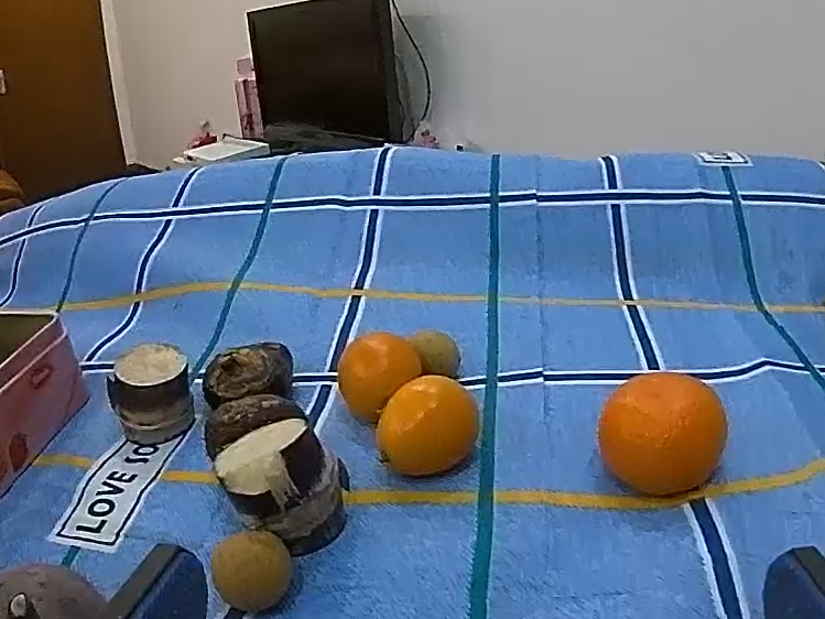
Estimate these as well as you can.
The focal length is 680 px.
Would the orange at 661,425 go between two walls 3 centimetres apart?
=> no
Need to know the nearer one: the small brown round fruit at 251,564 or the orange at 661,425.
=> small brown round fruit
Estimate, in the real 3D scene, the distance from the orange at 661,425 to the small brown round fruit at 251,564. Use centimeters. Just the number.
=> 14.3
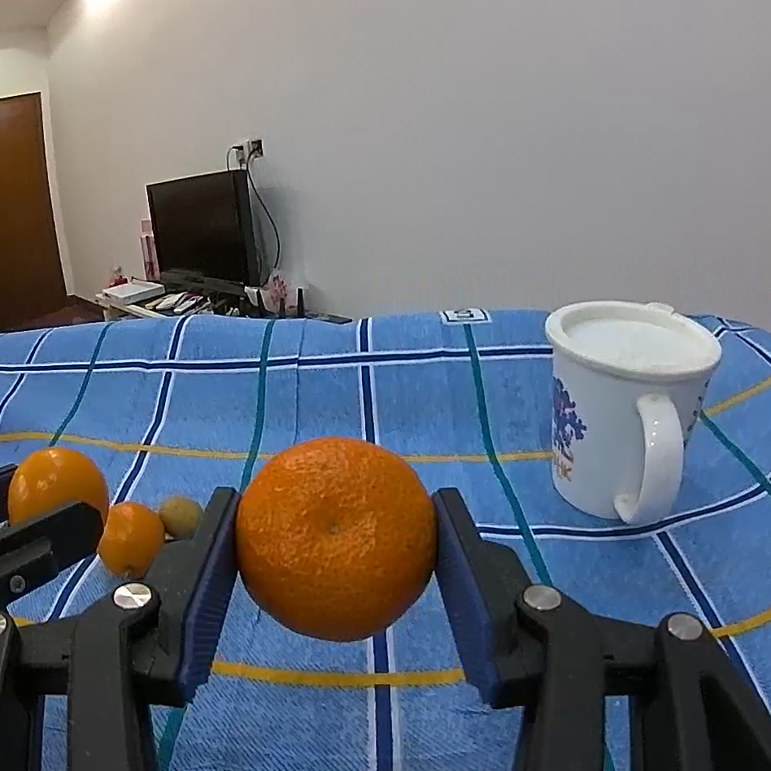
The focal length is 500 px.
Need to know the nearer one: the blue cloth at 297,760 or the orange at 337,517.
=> orange
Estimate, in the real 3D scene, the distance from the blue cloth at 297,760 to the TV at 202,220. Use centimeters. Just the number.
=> 199.8
